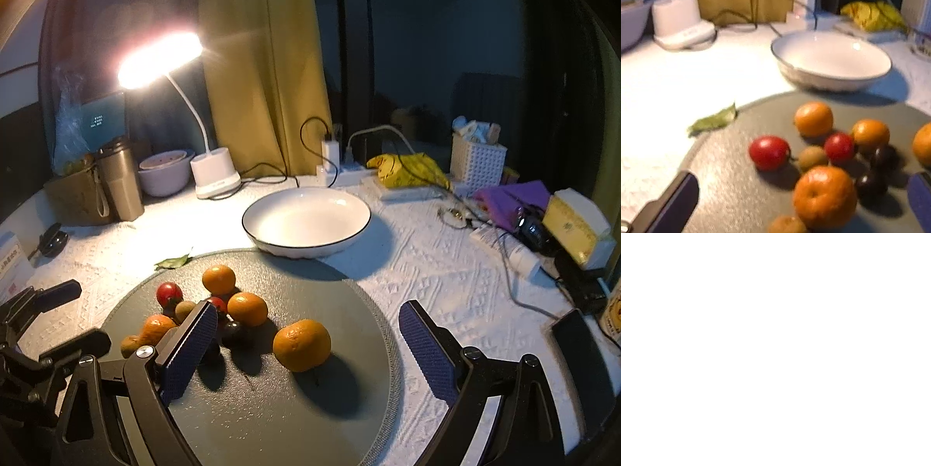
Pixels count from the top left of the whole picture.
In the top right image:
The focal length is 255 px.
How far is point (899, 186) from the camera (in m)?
0.202
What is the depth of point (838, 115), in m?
0.278
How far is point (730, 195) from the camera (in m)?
0.179
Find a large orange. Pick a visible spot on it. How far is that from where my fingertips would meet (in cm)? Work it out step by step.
Where the fingertips would meet: at (801, 170), depth ≈ 13.1 cm
Large orange: at (825, 197), depth ≈ 15.1 cm
Forward = object depth − fingertip depth = 15.1 − 13.1 = 2.0 cm
Right of the fingertips ≈ 1.5 cm
Down from the fingertips ≈ 2.3 cm
Distance = √(forward² + right² + down²) = √(2.0² + 1.5² + 2.3²) = 3.4 cm
